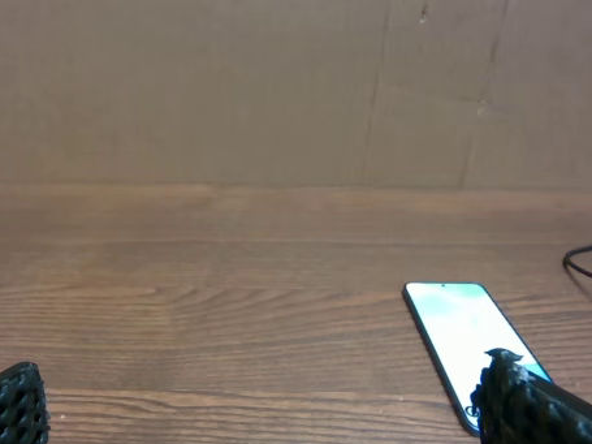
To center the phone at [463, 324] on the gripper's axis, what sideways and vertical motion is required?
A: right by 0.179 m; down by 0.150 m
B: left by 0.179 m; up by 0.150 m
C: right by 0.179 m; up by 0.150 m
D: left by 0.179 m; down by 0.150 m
A

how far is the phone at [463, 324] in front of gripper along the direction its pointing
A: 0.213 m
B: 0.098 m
A

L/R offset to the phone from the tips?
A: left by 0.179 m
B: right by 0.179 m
B

